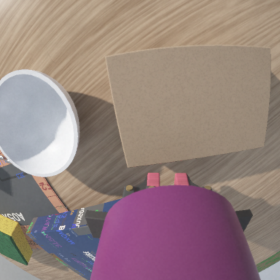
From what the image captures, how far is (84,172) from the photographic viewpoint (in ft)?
0.562

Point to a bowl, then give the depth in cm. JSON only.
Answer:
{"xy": [34, 122], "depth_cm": 14.3}

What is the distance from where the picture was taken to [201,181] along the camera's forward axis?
0.173 m

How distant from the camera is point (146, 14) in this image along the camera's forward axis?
0.360ft

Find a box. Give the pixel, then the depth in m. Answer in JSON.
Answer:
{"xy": [189, 100], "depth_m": 0.103}

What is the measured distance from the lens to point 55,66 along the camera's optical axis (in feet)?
0.419

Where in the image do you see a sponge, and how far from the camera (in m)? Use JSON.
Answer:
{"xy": [7, 237], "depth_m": 0.188}

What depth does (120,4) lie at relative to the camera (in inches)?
4.19

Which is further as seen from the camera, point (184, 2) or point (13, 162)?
point (13, 162)

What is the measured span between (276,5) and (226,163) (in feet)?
0.539

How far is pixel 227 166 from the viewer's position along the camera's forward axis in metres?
0.165

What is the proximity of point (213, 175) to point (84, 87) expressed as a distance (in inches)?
5.76

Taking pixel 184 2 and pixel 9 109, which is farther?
pixel 9 109

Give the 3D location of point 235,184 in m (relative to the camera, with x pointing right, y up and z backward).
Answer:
(0.105, -0.050, -0.175)

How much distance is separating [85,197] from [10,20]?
19.5 centimetres

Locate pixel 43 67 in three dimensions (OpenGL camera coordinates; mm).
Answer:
(-82, 60, -128)

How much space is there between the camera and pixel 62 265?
28.1 centimetres

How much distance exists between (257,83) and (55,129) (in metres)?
0.161

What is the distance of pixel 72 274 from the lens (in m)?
0.300
